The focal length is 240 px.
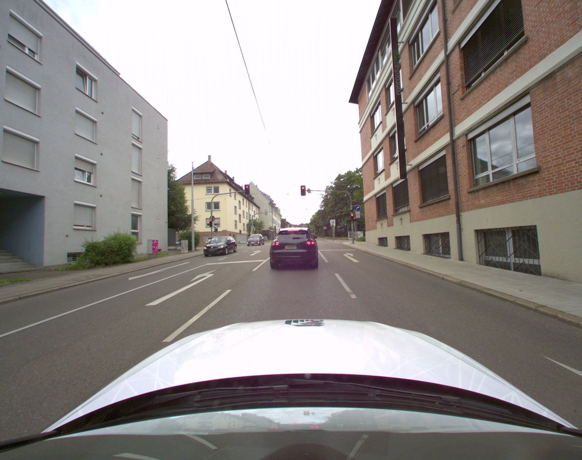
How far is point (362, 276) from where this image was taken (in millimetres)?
7628

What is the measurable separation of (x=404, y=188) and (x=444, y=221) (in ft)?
16.6

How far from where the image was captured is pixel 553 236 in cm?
585

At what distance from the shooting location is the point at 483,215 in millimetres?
8209

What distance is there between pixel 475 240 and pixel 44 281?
53.6ft

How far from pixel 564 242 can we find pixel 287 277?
7681mm

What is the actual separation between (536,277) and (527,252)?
1243 millimetres

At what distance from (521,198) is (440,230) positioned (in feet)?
14.0

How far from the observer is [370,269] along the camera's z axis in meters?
9.01

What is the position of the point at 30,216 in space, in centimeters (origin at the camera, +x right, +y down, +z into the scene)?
(-1313, -69, 1261)

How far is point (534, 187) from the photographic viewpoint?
20.6 feet

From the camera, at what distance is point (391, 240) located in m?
17.1

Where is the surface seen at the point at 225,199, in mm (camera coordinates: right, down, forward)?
(-11725, -5372, 43271)

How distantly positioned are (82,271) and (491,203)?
17208 mm

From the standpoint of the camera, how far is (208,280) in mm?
7868

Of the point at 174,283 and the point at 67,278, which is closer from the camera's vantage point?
the point at 174,283

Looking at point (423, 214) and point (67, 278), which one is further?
point (423, 214)

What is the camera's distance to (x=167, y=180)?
25.5 meters

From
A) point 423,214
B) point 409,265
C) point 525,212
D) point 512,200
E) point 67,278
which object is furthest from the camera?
point 423,214

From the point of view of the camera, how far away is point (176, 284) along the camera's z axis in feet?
25.5

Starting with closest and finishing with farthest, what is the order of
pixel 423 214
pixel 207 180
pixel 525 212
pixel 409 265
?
pixel 525 212 < pixel 409 265 < pixel 423 214 < pixel 207 180

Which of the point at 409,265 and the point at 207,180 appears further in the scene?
the point at 207,180

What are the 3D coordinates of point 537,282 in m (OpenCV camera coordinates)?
(6.04, 1.26, 5.55)
